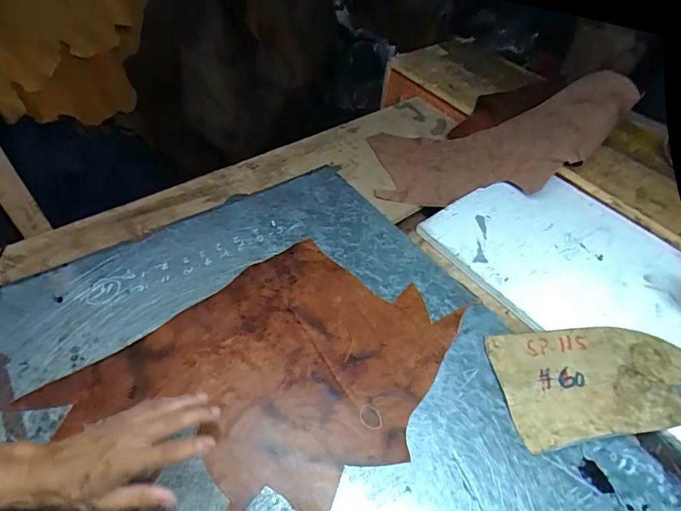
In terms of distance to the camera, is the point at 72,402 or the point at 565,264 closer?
the point at 72,402

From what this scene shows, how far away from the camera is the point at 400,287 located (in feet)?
2.07

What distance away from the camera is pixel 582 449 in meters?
0.49

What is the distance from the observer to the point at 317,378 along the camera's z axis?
1.707 feet

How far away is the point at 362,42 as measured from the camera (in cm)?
153.4

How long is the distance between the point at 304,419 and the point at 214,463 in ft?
0.35

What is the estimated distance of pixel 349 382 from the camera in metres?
0.52

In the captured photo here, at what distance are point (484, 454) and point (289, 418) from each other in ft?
0.77

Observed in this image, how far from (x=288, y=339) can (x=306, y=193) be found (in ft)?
0.96

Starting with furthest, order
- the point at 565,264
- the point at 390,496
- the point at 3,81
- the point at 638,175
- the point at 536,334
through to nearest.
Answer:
1. the point at 3,81
2. the point at 638,175
3. the point at 565,264
4. the point at 536,334
5. the point at 390,496

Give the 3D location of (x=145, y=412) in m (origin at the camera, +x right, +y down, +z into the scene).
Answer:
(-0.200, 0.161, 0.423)

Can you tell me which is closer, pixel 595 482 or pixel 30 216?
pixel 595 482

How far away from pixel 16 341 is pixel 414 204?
62.5cm

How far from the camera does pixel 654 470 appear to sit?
0.49m

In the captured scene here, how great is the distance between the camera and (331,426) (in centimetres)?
48.1

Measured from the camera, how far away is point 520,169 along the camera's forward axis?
0.77 metres

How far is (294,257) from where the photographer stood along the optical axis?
634 mm

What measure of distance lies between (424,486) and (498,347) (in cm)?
21.7

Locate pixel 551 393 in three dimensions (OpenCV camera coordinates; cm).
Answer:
(27.1, 17.7, 52.7)

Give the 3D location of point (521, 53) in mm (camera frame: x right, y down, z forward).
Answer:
(1058, -1180, 2402)

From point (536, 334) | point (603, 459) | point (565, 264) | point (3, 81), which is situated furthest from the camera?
point (3, 81)

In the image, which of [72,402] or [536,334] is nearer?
[72,402]

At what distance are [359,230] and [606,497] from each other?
1.565 ft
